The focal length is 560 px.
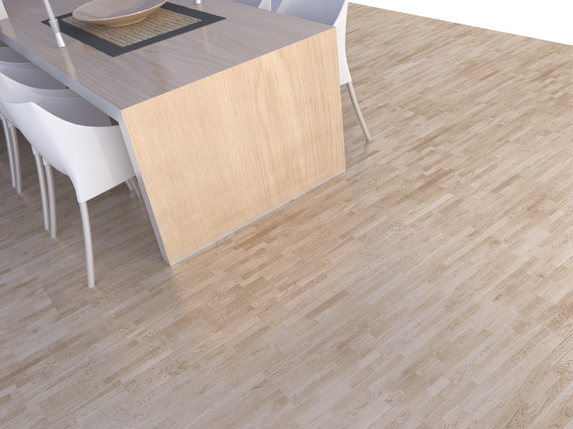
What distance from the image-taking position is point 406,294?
2.04 m

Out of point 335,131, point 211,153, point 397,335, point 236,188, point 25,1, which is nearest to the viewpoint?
point 397,335

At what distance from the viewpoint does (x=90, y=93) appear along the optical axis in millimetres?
2130

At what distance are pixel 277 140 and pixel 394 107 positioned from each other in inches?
45.2

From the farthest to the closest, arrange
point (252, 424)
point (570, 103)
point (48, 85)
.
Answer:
1. point (570, 103)
2. point (48, 85)
3. point (252, 424)

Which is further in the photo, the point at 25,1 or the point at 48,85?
the point at 25,1

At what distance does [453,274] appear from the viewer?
2.10 metres

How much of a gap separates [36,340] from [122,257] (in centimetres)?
51

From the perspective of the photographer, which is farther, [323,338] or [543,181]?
[543,181]

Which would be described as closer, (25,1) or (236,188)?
(236,188)

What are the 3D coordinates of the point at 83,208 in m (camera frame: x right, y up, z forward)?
(-0.79, 0.02, 2.16)

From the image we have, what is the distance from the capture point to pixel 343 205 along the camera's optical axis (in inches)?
100

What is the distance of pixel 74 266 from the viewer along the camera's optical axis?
95.2 inches

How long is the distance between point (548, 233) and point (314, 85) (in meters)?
1.14

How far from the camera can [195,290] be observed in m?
2.20

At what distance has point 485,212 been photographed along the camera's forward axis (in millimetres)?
2378

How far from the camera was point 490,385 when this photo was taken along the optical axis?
1.69m

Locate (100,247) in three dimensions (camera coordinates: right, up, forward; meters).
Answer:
(-0.84, -0.15, 2.51)

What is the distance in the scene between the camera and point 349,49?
417 cm

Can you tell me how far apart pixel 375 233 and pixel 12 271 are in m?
1.59

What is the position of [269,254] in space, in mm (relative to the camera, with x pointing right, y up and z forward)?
(-71, -165, 2327)

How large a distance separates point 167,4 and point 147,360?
6.55 feet

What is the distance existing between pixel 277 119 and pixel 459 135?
1.09 m
